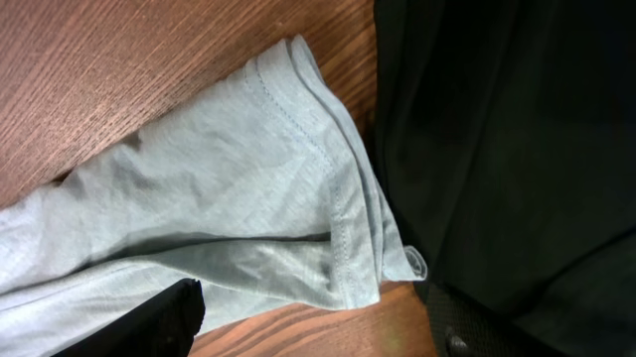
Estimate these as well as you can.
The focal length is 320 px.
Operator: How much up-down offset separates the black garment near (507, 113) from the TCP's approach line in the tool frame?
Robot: 1.4 inches up
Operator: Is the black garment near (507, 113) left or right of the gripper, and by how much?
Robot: 3.6 inches to the right
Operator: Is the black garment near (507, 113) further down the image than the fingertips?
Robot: no
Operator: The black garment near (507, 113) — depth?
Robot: 6.0 inches
